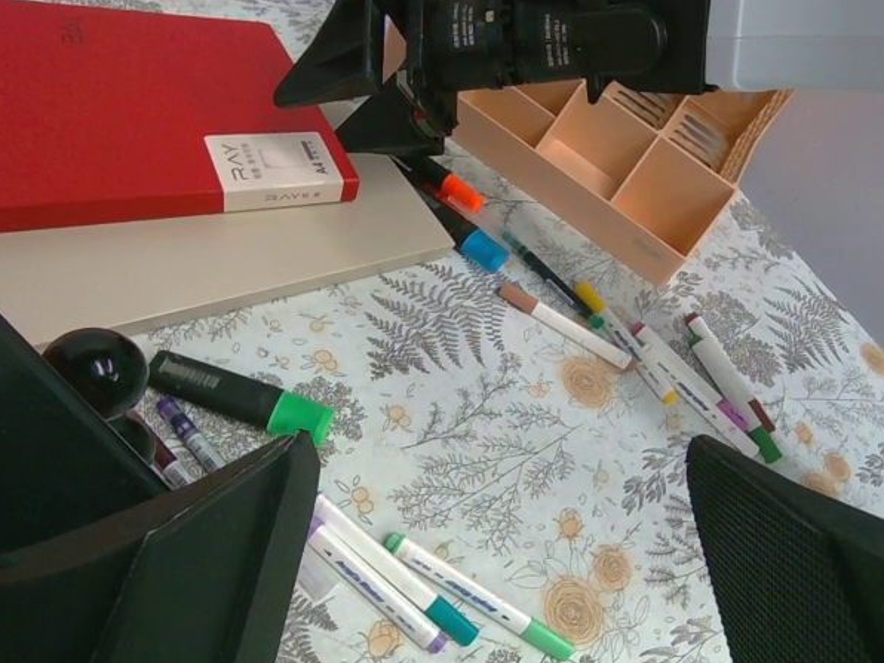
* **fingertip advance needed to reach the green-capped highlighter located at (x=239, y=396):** 136 millimeters
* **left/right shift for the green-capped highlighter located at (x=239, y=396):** left by 151 millimeters
